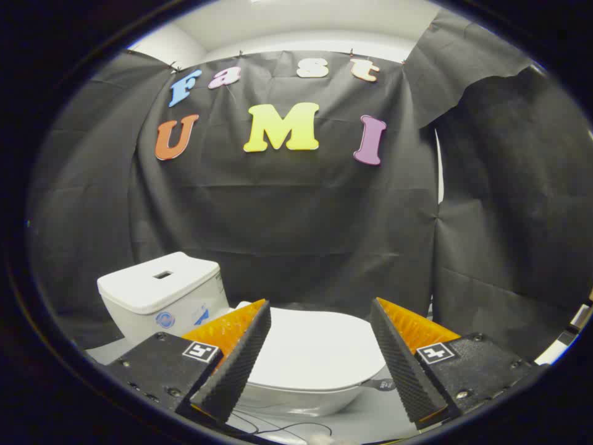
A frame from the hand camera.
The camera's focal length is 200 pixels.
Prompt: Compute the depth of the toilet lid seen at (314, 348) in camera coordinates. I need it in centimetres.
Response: I'd estimate 43.5 cm.

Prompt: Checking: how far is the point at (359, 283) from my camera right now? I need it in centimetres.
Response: The camera is 107.2 cm from the point at (359, 283).

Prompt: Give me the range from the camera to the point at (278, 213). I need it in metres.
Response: 1.051 m, roughly.

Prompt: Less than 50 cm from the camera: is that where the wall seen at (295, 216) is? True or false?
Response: False

